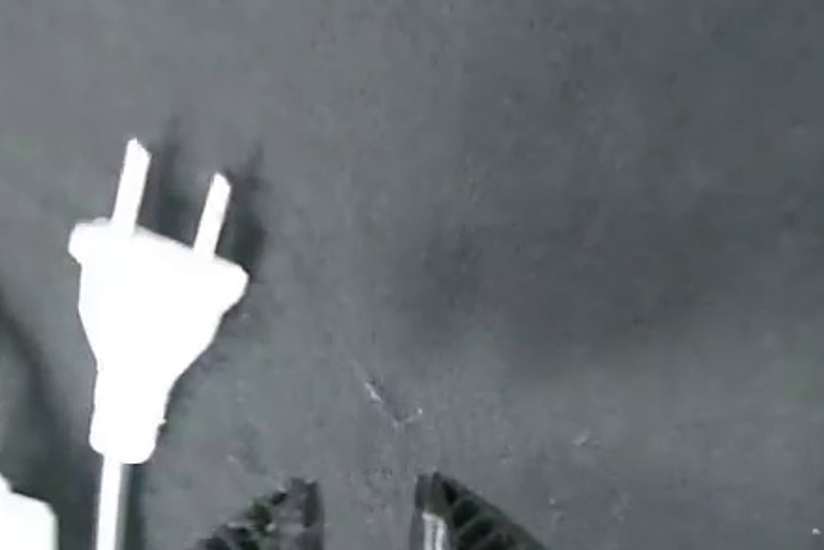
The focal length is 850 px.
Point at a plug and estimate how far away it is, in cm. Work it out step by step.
Location: (156, 295)
Opposite edges: (81, 269), (208, 342)
Apparent size = √((208 - 81)² + (342 - 269)²) = 146 px
True size ≈ 2.2 cm
Depth = focal length × true size / apparent size = 850 × 2.2 / 146 = 12.8 cm
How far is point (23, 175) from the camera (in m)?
0.14
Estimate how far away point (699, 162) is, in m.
0.13
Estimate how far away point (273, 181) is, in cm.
13.4
